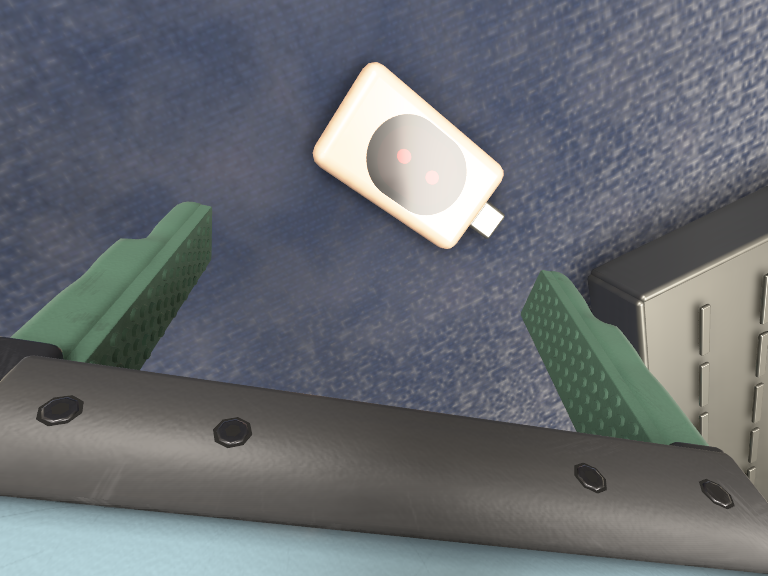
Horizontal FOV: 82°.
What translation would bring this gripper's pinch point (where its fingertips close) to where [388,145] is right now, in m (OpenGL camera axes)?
(0.004, 0.059, -0.057)

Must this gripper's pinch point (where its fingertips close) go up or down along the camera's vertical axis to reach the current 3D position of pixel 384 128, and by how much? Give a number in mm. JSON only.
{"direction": "up", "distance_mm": 66}

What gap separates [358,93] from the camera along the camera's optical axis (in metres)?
0.198

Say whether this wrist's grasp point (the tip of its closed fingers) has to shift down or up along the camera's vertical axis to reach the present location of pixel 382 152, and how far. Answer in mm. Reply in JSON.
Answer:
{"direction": "up", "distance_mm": 56}

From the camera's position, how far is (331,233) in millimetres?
233

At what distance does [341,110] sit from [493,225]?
4.04 inches

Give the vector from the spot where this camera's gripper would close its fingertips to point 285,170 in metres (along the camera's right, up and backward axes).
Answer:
(-0.046, 0.049, -0.062)

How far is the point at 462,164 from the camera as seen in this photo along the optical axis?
22.3cm

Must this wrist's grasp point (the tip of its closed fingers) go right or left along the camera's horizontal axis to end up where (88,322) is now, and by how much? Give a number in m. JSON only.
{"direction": "left", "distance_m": 0.055}

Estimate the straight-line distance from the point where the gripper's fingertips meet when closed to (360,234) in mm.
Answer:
89

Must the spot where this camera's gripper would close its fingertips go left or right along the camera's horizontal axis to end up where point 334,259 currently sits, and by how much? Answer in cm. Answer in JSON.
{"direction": "left", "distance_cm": 2.5}

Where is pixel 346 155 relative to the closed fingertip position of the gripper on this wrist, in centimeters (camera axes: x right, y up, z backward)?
(-1.6, 5.3, -5.4)

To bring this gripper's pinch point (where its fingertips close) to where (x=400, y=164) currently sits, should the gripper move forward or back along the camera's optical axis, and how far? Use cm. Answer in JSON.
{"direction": "forward", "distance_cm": 6.2}

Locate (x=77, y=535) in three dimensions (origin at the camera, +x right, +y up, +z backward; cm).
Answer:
(-3.0, -2.4, -4.3)

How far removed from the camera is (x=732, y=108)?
0.272m

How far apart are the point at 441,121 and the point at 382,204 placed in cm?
4.8

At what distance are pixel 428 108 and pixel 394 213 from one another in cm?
5.2

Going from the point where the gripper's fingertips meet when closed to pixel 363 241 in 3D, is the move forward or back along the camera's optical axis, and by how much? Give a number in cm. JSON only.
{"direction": "forward", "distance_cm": 8.8}

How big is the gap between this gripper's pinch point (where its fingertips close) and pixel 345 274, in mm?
94

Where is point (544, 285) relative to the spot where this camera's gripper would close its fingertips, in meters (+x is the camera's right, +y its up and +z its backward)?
(0.056, -0.007, 0.004)
